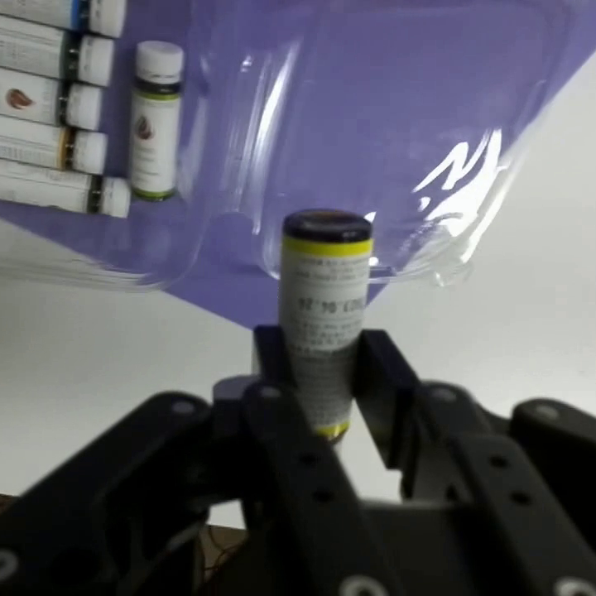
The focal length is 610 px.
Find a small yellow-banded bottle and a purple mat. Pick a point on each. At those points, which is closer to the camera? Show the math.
Small yellow-banded bottle: at (326, 290), depth ~ 15.4 cm
Purple mat: at (223, 290), depth ~ 39.1 cm
Compare the depths: 15.4 < 39.1
Answer: small yellow-banded bottle
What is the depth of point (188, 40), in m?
0.297
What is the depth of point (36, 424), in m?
0.475
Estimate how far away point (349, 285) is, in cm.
15.5
